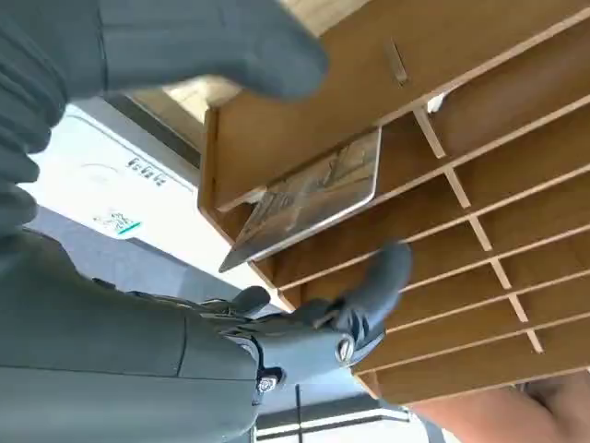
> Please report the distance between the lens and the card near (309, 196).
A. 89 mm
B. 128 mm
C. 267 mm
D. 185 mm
B
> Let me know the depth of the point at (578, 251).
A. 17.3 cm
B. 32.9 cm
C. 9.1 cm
A
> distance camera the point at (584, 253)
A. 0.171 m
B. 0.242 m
A
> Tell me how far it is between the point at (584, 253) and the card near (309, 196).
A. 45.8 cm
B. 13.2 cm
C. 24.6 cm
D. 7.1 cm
B
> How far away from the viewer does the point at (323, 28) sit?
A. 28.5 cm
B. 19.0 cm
B
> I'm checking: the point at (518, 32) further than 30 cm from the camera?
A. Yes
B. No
B
